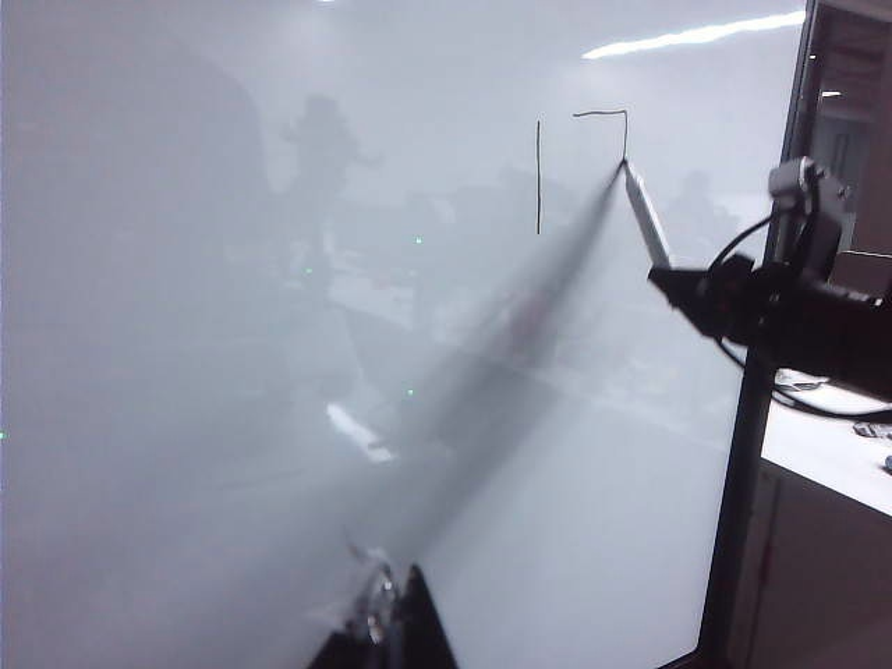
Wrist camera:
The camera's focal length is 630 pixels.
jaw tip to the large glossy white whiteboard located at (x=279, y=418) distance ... 341 mm
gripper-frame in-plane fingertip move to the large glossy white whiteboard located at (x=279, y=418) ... left by 111 mm / down by 171 mm
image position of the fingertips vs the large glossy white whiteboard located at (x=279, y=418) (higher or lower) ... lower
